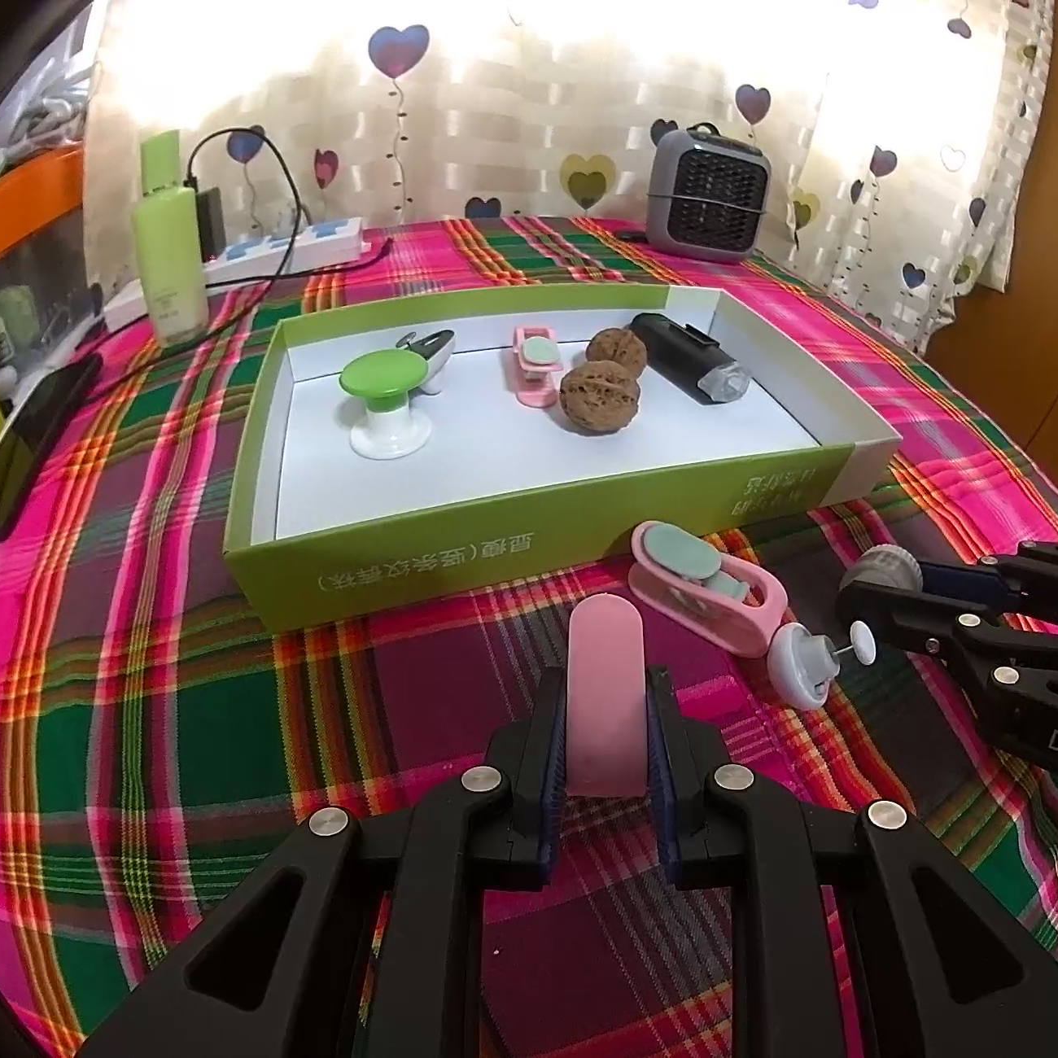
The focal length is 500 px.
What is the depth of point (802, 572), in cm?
17.0
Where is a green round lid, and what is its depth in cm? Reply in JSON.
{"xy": [384, 373], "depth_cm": 15.8}
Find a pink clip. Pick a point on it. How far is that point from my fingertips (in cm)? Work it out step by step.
Where the fingertips would meet: at (602, 684), depth ≈ 13.1 cm
Pink clip: at (736, 626), depth ≈ 13.5 cm
Ahead = object depth - fingertip depth = 13.5 - 13.1 = 0.4 cm
Right of the fingertips ≈ 3.7 cm
Down from the fingertips ≈ -1.5 cm
Straight-line distance = √(ahead² + right² + down²) = √(0.4² + 3.7² + (-1.5)²) = 4.0 cm
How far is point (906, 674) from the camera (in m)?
0.147
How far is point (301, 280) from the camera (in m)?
0.290
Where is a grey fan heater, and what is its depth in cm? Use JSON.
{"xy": [710, 181], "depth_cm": 35.6}
